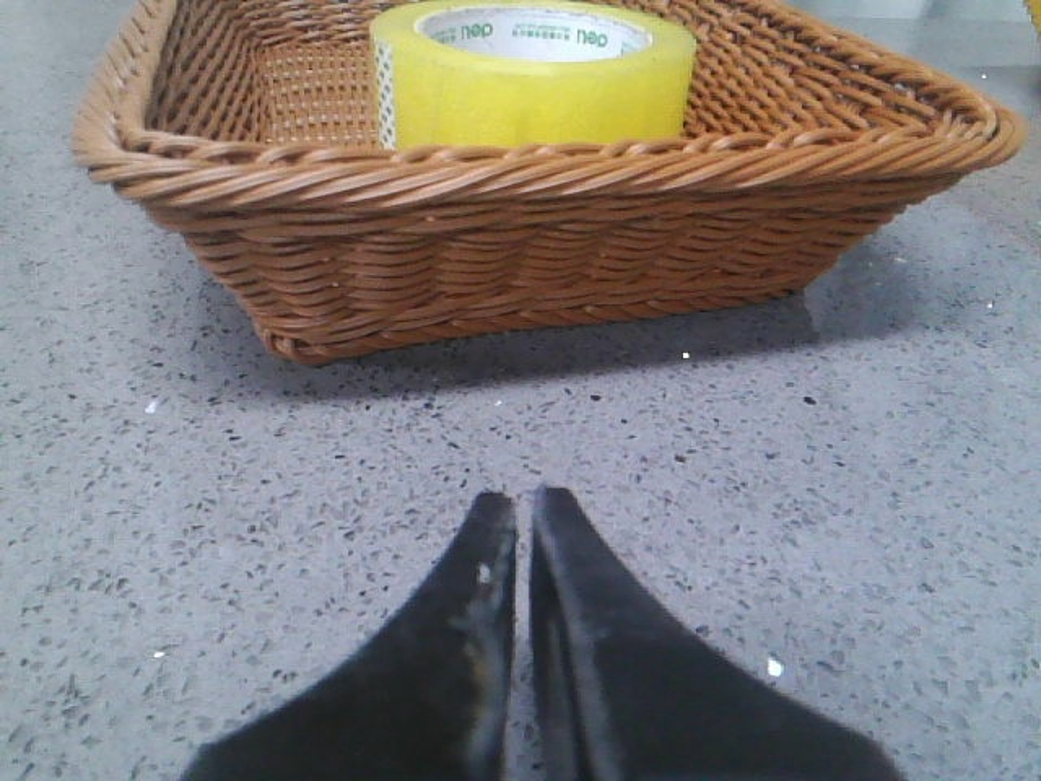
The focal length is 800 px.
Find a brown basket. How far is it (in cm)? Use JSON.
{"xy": [537, 244], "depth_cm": 19.1}
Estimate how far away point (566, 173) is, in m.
0.172
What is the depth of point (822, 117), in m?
0.274
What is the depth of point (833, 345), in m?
0.241
